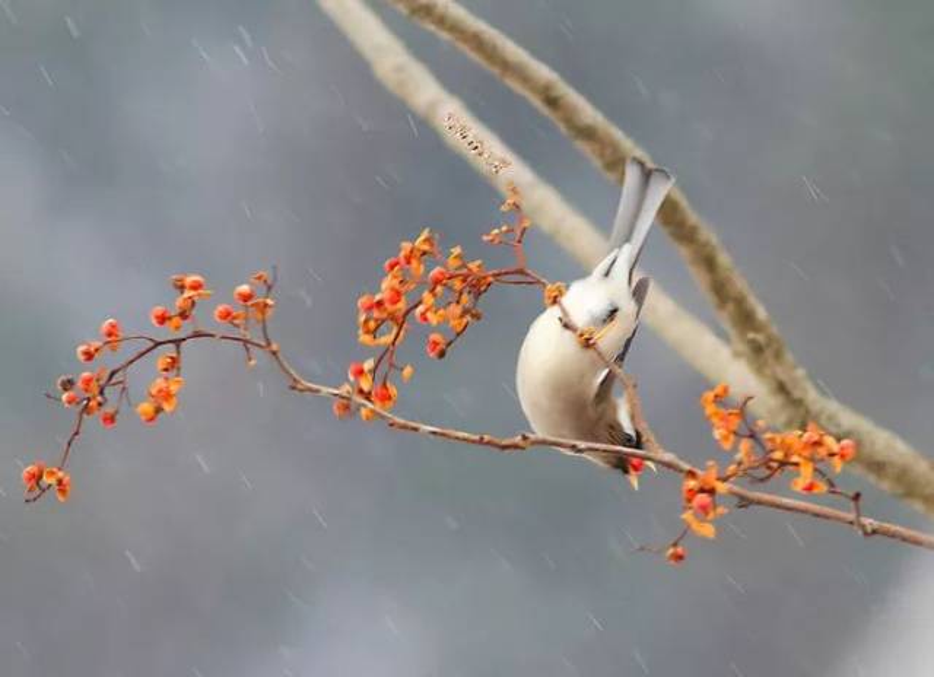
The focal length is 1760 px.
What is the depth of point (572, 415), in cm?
75.7
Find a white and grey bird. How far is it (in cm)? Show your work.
Location: (612, 314)
Opposite edges: (559, 436), (644, 165)
Size in pixels = √((644 − 559)² + (436 − 165)²) = 284 px
Actual size ≈ 12.2 cm
Depth = focal length × actual size / size in pixels = 1760 × 12.2 / 284 = 75.6 cm
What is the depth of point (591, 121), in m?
0.99
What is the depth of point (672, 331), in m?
1.03
